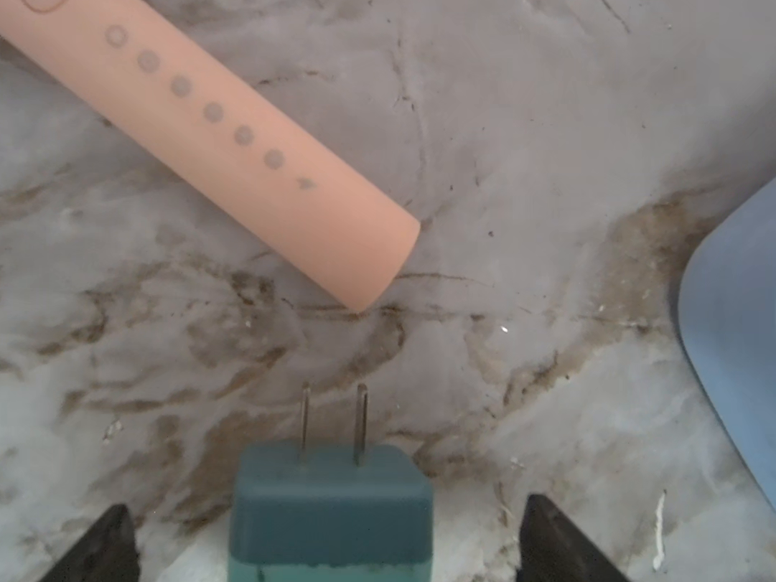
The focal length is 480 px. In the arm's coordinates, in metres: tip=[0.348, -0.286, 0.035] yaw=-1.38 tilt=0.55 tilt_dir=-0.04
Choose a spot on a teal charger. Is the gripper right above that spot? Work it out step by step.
Teal charger: at (331, 536)
Going straight down, the gripper lands at: (321, 527)
Offset right in the image ~ 0.002 m
Offset up in the image ~ -0.002 m
Image right, in the arm's axes = (cos(yaw), sin(yaw)) = (cos(-1.38), sin(-1.38)) = (0.190, -0.982)
Image up, in the arm's axes = (-sin(yaw), cos(yaw)) = (0.982, 0.190)
Move = offset right * image right + offset up * image up = 0.002 * (0.190, -0.982) + (-0.002) * (0.982, 0.190) = (-0.002, -0.002) m
Target = tip + move = (0.348, -0.286) + (-0.002, -0.002) = (0.346, -0.288) m
Length of the move = sqrt((-0.002)**2 + (-0.002)**2) = 0.003 m
Lined up (within 0.02 m)? 0.003 < 0.02, so yes
